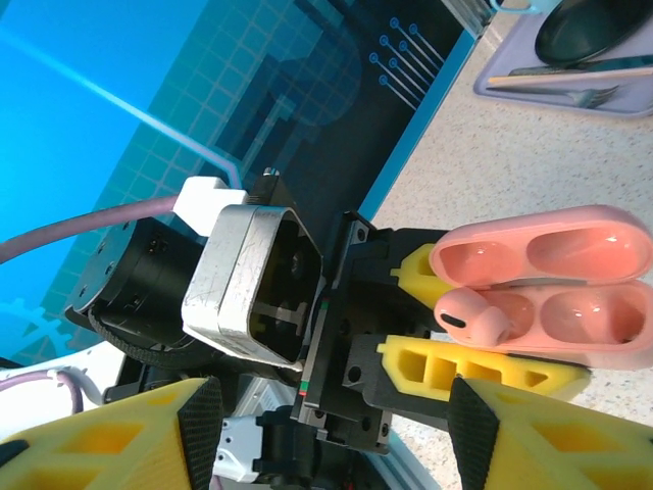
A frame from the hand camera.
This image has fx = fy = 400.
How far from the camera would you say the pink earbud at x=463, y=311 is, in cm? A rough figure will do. Around 12 centimeters.
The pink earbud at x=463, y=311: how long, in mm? It measures roughly 22 millimeters.
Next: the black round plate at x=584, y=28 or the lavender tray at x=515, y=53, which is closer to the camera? The black round plate is nearer.
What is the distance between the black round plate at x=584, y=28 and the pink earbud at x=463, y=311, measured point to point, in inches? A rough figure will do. ~24 inches
